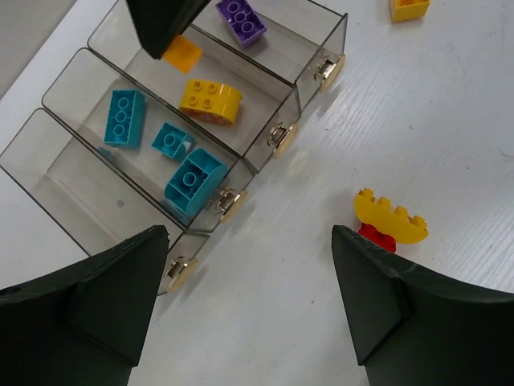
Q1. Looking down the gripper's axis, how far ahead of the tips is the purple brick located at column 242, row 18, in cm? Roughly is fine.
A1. 29cm

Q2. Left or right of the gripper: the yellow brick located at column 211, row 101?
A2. left

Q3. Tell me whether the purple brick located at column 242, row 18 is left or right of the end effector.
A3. left

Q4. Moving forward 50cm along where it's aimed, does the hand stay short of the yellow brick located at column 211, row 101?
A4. no

